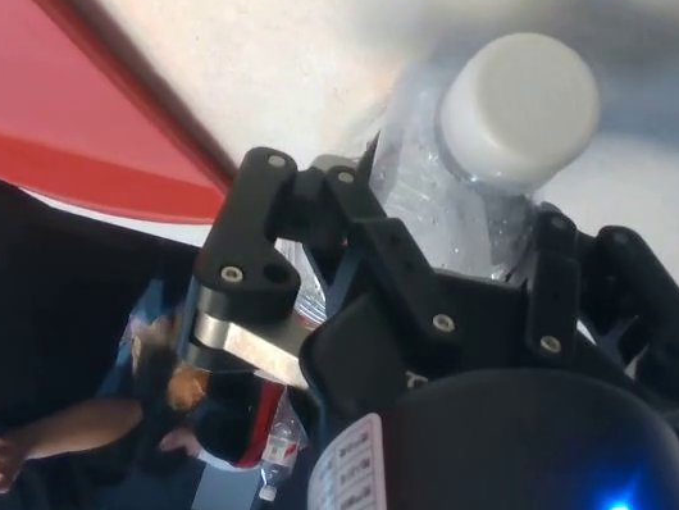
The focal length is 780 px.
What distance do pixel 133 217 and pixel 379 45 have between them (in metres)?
0.303

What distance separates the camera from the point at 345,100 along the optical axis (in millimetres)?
297

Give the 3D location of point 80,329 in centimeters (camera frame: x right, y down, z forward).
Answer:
(-46.7, 13.5, 140.8)

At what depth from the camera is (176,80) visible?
0.330m

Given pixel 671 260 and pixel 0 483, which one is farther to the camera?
pixel 0 483

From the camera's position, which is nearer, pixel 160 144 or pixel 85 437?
pixel 160 144

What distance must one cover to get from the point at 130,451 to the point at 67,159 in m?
1.109

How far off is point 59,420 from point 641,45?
1353 millimetres

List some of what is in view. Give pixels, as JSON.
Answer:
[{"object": "white cap", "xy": [518, 105]}]

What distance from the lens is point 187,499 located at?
18.699 feet

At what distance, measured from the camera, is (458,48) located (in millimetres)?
235

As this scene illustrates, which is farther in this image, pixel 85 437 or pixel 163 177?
pixel 85 437

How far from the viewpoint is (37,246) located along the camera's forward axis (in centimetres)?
132.4

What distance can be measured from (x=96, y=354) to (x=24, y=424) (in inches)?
7.08

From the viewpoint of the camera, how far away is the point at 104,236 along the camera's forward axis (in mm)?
1437

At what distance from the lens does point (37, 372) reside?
134.1 centimetres

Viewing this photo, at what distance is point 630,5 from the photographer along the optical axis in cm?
19.1

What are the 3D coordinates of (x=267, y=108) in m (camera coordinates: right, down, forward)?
(-0.030, -0.062, 0.329)
